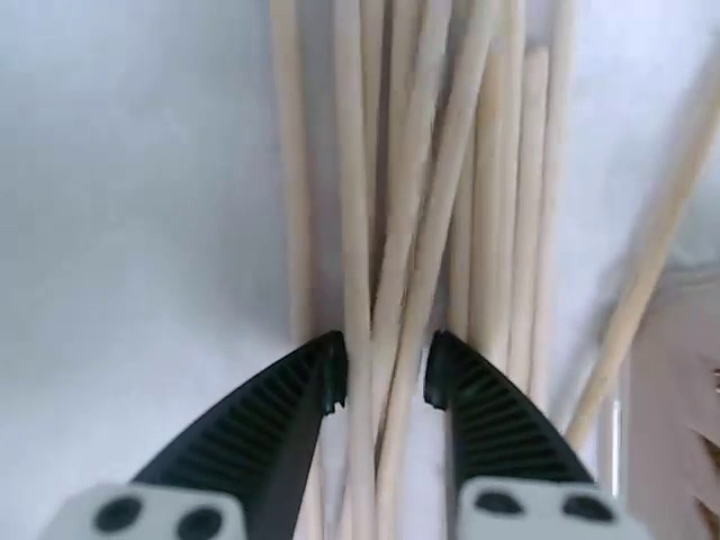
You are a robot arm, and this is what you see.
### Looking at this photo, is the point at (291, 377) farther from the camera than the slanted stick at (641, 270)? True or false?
False

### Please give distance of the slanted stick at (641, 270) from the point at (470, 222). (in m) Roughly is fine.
0.05

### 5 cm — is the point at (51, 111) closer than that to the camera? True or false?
False

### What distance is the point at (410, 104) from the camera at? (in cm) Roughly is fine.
12

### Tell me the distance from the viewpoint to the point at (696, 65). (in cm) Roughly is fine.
13

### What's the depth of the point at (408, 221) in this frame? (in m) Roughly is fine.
0.13

